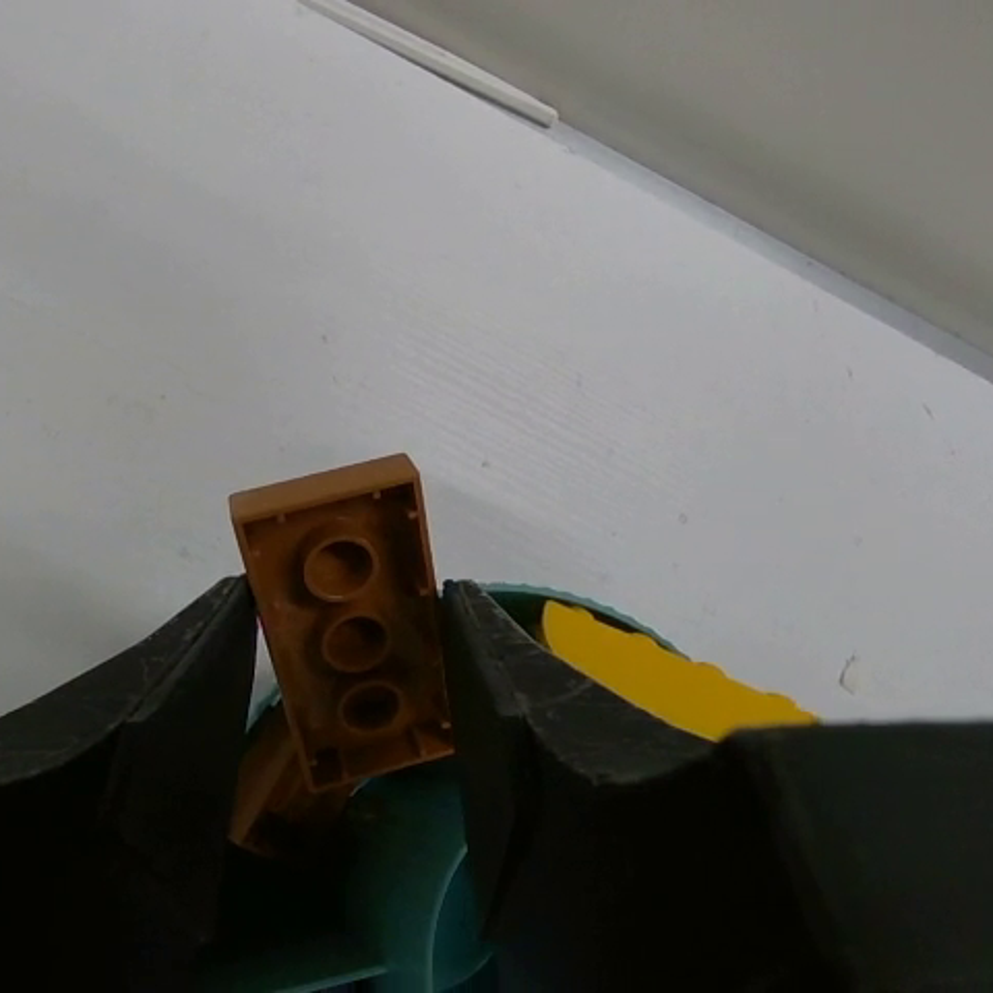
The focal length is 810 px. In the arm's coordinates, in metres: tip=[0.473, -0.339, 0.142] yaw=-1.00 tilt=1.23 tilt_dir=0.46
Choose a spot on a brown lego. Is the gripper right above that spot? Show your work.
Brown lego: at (336, 543)
Going straight down, the gripper lands at: (344, 596)
Gap right in the picture ≈ -0.004 m
Gap up in the picture ≈ 0.006 m
Picture right, in the arm's axes = (cos(yaw), sin(yaw)) = (cos(-1.00), sin(-1.00)) = (0.540, -0.841)
Picture up, in the arm's axes = (-sin(yaw), cos(yaw)) = (0.841, 0.540)
Move = gap right × picture right + gap up × picture up = -0.004 × (0.540, -0.841) + 0.006 × (0.841, 0.540) = (0.003, 0.007) m
Target = tip + move = (0.473, -0.339) + (0.003, 0.007) = (0.476, -0.332) m
Length of the move = √(0.003² + 0.007²) = 0.008 m
Lined up (within 0.02 m)? 0.008 < 0.02, so yes
